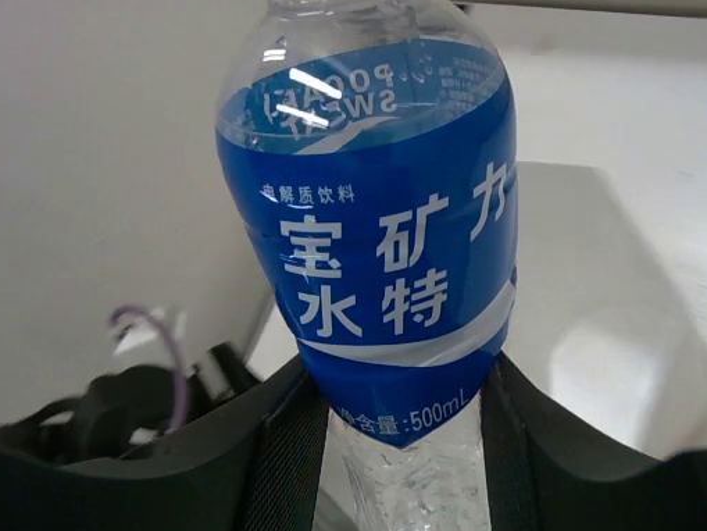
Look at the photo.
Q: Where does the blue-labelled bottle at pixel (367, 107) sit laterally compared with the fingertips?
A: Left 3 mm
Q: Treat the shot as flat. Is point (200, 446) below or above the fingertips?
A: Below
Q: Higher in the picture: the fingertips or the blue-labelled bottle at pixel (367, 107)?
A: The blue-labelled bottle at pixel (367, 107)
